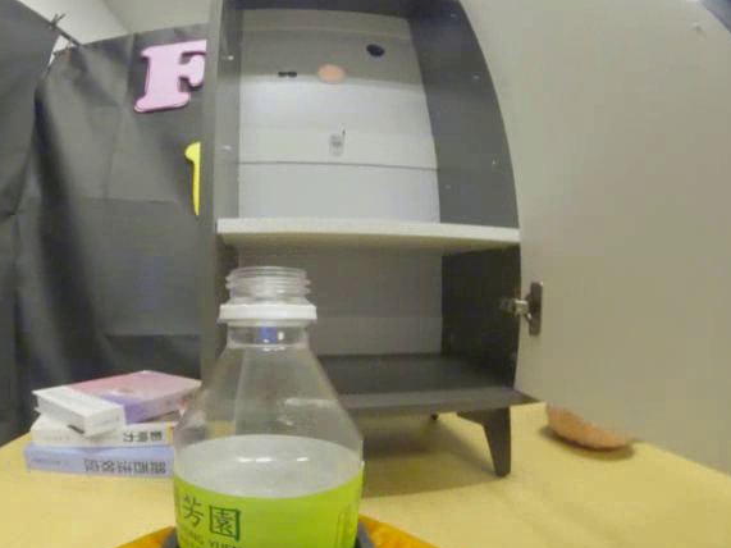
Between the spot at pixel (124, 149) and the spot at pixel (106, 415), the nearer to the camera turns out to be the spot at pixel (106, 415).
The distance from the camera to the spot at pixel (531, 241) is 467 mm.
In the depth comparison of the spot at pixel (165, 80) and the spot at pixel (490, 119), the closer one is the spot at pixel (490, 119).
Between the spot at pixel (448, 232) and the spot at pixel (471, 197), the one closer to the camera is the spot at pixel (448, 232).
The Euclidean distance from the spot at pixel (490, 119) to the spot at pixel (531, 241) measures 215 mm.
